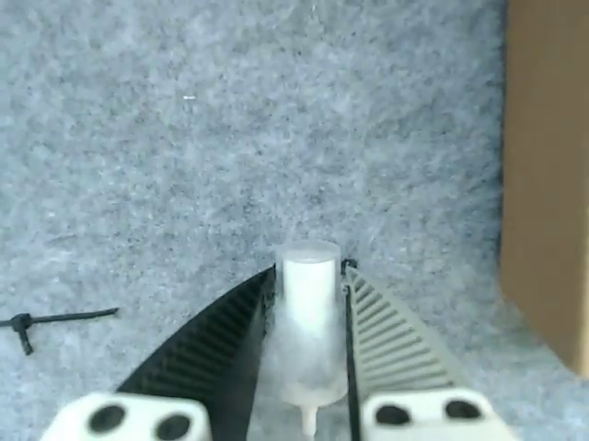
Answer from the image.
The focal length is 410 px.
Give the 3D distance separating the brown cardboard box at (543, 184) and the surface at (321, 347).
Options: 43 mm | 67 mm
67 mm
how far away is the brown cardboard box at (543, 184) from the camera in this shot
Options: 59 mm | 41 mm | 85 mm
85 mm
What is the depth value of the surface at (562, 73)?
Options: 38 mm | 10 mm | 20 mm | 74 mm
74 mm
